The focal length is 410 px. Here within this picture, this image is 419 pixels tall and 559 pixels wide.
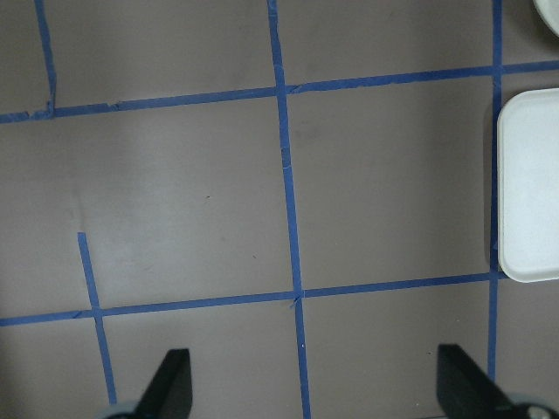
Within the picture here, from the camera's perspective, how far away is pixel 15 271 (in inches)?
18.95

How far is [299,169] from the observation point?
0.463 meters

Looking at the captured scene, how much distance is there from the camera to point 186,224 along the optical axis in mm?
473

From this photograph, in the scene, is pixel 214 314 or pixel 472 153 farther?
pixel 214 314

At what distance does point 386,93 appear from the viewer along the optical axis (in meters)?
0.447

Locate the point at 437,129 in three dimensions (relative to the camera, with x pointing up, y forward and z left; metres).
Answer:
(0.090, 0.456, -0.175)

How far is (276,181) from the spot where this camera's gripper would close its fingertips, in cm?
31.8

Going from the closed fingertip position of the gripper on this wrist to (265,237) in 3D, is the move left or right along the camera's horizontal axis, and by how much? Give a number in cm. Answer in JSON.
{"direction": "left", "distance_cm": 3.0}

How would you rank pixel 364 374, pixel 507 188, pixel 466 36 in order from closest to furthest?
1. pixel 466 36
2. pixel 507 188
3. pixel 364 374

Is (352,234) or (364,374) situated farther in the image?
(364,374)

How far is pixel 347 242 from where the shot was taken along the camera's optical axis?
1.577 ft

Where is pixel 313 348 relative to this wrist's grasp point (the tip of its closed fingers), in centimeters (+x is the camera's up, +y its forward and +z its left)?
(-11.7, 34.8, -2.8)

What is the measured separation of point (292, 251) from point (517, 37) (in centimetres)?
34.2

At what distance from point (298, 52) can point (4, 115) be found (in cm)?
32.9

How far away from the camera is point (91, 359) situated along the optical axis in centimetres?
50.7

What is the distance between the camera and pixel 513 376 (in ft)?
1.707

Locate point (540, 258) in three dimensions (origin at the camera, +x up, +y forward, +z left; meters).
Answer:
(-0.059, 0.487, -0.311)

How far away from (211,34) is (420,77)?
23.0 cm

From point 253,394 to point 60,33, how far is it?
476 mm

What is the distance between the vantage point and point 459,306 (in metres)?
0.499

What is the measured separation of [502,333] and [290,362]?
0.268 meters

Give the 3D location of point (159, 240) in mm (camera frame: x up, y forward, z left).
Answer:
(-36, 476, 143)

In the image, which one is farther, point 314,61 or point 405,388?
point 405,388

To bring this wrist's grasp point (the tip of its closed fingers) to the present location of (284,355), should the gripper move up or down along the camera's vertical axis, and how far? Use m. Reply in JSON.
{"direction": "down", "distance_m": 0.126}

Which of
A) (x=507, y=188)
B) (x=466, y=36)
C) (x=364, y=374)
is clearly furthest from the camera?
(x=364, y=374)

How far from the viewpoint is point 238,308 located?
1.625ft

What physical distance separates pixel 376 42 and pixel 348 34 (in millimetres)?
31
